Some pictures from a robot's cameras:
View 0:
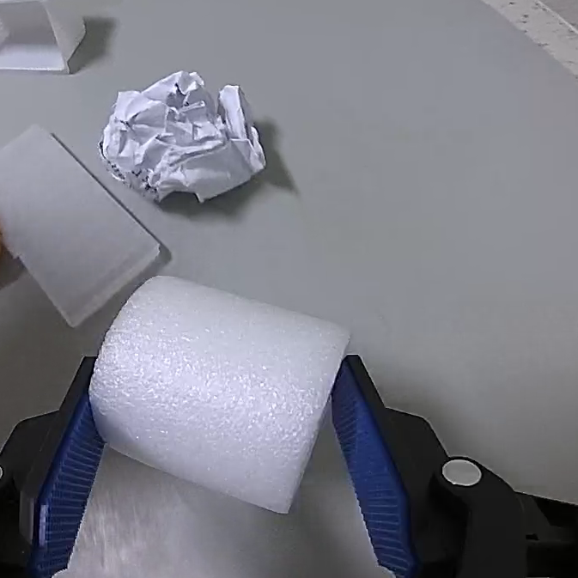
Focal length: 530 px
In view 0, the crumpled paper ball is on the left.
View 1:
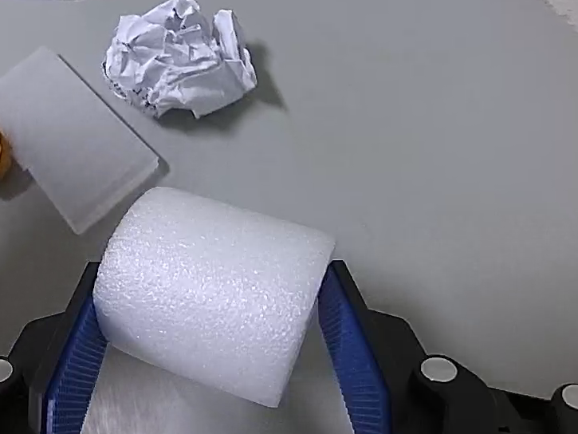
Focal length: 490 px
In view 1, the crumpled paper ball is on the left.
